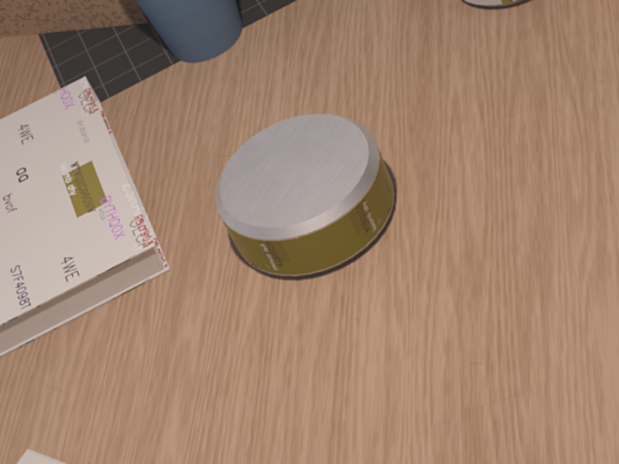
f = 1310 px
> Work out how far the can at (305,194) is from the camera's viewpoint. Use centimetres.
62.7 cm.
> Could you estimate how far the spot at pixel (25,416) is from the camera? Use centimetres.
63.7 cm.
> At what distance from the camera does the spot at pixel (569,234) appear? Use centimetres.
60.4 cm.
